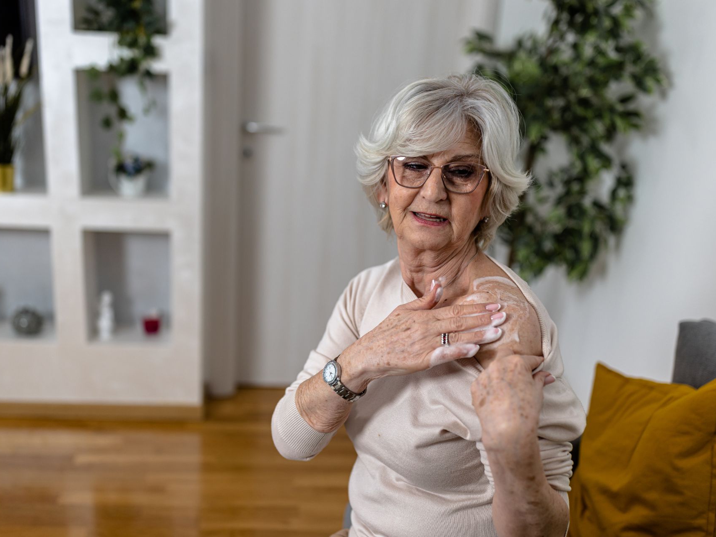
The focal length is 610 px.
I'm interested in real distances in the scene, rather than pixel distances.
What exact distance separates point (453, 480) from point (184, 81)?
184 centimetres

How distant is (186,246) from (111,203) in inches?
13.0

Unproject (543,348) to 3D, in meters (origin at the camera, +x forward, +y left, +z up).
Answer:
(0.96, -0.29, -0.13)

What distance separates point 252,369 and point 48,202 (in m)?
1.20

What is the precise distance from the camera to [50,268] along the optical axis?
8.90 feet

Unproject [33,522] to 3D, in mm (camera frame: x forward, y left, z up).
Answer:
(1918, 1020, -799)

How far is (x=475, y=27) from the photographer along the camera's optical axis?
2.70m

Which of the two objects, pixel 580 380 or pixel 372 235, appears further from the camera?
pixel 372 235

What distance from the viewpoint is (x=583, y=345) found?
2321 mm

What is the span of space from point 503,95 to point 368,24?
1.77 meters

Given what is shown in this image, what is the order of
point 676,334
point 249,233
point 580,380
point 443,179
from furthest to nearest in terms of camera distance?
point 249,233 → point 580,380 → point 676,334 → point 443,179

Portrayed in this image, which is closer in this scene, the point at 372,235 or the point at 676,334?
the point at 676,334

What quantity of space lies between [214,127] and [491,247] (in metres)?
1.26

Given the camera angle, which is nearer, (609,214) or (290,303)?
(609,214)

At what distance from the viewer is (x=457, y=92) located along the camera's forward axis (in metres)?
1.04

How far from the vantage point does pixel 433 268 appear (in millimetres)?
1122

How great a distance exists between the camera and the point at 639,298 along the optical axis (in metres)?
1.94

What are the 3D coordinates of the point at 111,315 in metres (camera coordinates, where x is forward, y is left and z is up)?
(2.61, 1.05, -0.20)

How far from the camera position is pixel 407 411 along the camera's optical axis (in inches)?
42.1

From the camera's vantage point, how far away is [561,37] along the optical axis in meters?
2.07

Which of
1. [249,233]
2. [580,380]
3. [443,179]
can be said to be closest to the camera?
[443,179]

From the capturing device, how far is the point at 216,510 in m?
2.05

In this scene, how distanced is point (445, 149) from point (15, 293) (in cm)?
241
